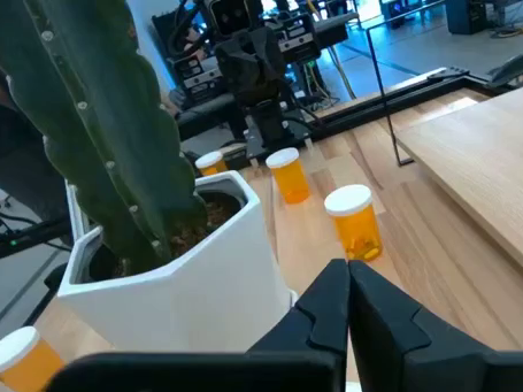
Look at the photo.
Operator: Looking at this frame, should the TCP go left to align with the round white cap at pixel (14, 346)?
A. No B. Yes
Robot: B
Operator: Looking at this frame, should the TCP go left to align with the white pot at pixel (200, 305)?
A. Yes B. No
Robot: A
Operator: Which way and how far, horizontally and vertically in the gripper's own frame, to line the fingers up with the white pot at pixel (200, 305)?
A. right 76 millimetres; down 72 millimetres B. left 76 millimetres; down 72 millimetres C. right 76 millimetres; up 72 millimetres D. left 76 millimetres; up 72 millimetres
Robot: B
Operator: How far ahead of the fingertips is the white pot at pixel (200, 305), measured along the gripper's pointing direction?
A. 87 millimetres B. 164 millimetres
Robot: A
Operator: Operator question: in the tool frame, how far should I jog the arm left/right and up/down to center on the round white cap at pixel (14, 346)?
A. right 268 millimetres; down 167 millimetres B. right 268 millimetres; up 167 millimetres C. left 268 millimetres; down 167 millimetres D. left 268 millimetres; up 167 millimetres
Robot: C
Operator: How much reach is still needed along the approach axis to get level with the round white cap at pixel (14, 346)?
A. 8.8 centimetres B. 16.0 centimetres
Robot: B
